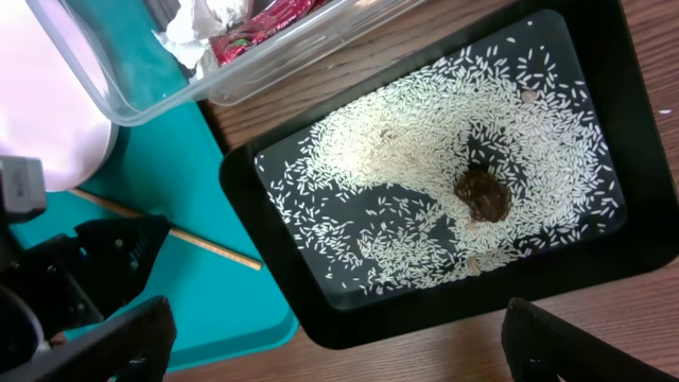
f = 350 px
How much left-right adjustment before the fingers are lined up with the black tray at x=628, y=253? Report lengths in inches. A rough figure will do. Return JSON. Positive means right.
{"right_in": 8}
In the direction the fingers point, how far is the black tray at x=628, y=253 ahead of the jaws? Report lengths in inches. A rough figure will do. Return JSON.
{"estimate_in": 5}
